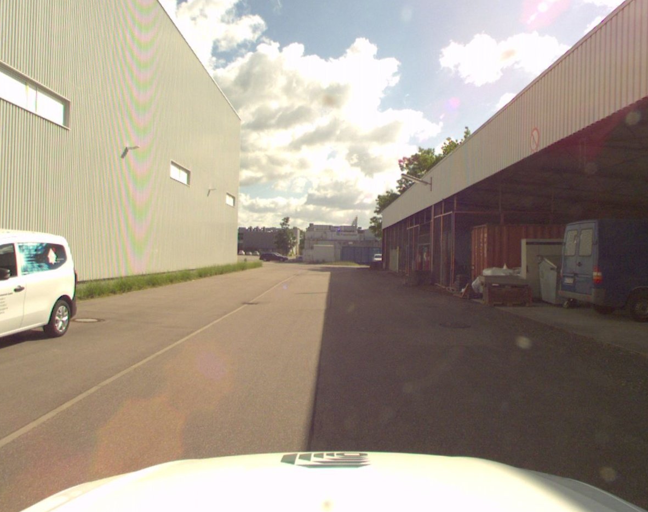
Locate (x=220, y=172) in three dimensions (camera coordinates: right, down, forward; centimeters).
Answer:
(-867, -684, 4389)

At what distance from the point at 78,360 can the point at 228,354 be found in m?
2.13

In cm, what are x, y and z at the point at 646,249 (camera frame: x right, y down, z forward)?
(709, -13, 1183)

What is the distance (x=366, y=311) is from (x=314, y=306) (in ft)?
6.39

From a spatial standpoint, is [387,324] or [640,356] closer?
[640,356]

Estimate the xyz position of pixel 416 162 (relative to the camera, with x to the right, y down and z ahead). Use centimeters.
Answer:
(1039, -1056, 6057)

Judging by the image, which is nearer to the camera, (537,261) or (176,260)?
(537,261)

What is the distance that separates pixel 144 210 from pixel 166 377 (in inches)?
846

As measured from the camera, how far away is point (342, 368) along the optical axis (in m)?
7.04

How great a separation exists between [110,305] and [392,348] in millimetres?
9008

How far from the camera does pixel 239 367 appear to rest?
7.15 m

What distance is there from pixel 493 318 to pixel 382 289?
33.3 ft

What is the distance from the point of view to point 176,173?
32187 millimetres

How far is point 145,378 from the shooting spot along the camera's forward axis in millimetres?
6593

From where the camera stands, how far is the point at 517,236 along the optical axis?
1931cm

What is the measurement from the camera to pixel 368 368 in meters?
7.05

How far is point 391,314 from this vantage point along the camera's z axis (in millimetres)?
13082

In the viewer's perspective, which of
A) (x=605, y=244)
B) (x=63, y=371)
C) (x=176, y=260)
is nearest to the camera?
(x=63, y=371)

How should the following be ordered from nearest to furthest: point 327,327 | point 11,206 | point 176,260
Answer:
point 327,327 → point 11,206 → point 176,260

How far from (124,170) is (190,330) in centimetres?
1545

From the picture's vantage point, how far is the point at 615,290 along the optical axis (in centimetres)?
1184

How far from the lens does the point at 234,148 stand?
4962 centimetres

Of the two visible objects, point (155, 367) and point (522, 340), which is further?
point (522, 340)
